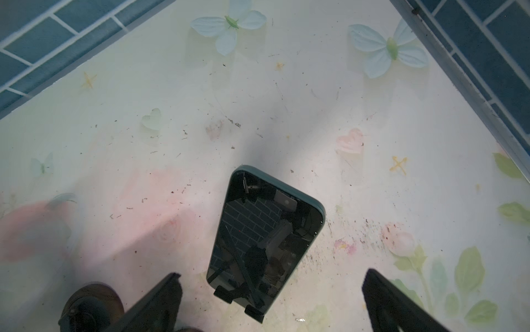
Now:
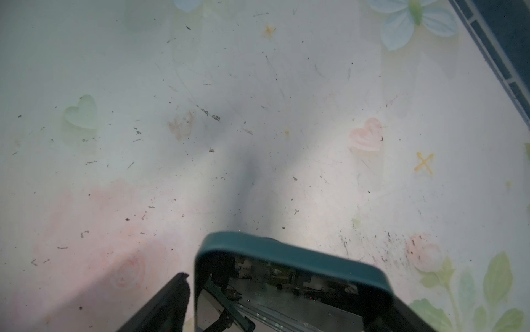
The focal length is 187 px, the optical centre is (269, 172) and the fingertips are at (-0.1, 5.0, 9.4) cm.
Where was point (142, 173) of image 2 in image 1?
[185, 161]
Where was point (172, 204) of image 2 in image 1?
[202, 183]
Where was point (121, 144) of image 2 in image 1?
[173, 140]
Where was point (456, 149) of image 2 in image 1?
[427, 155]
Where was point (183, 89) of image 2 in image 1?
[217, 105]
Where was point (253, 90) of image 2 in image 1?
[265, 106]
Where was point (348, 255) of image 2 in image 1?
[332, 234]
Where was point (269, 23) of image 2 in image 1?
[279, 60]
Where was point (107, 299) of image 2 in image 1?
[153, 247]
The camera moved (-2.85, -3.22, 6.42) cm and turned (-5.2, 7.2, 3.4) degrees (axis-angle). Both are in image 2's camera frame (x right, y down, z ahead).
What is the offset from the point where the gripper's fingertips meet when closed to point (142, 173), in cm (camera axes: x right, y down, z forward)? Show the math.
In image 1: (185, 161)
Lens distortion: small
Corrected for the turn = (185, 161) rotated by (5.2, -7.2, -3.4) degrees = (153, 149)
Parallax in y = 149 - 173 = -24 px
Pixels from centre = 149 - 172 = -23 px
Depth = (focal length · move down - pixels from centre · move ahead) / parallax = (187 · (-3.22) - (-23) · 6.42) / (-24) = (-602.14 - (-147.66)) / (-24) = -454.48 / (-24) = 18.9 cm
Right of the camera = (x - centre x) · depth / focal length = (142 - 269) · 18.9 / 187 = -12.8 cm
Down from the camera = (y - centre y) · depth / focal length = (173 - 172) · 18.9 / 187 = 0.1 cm
From the fingertips = (right, down, depth) - fingertips = (-12.8, 0.1, 18.9) - (-0.1, 5.0, 9.4) = (-12.7, -4.9, 9.5) cm
If I closed now, would that point be between the fingertips? no
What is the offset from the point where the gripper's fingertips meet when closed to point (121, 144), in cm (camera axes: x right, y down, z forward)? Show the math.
In image 1: (173, 140)
Lens distortion: small, but non-square pixels can throw off triangulation
Depth by eye ≈ 19.1 cm
Right of the camera = (x - centre x) · depth / focal length = (121 - 269) · 19.1 / 187 = -15.1 cm
Down from the camera = (y - centre y) · depth / focal length = (144 - 172) · 19.1 / 187 = -2.9 cm
From the fingertips = (right, down, depth) - fingertips = (-15.1, -2.9, 19.1) - (-0.1, 5.0, 9.4) = (-15.0, -7.9, 9.7) cm
If I closed now, would that point be between the fingertips? no
